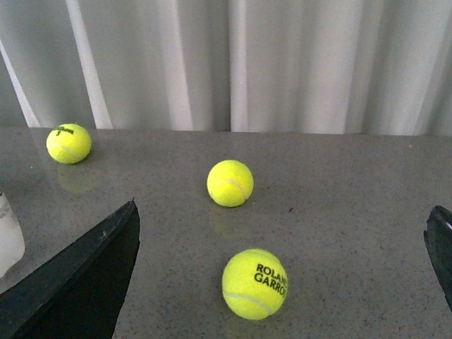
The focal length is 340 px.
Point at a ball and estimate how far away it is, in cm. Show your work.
Location: (254, 283)
Endpoints: (239, 254), (269, 315)
Span in pixels = √((269 − 239)² + (315 − 254)²) = 68 px
Actual span ≈ 6.5 cm
Depth = focal length × actual span / span in pixels = 340 × 6.5 / 68 = 32.5 cm
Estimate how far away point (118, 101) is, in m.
0.688
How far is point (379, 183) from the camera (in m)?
0.565
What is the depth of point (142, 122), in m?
0.741
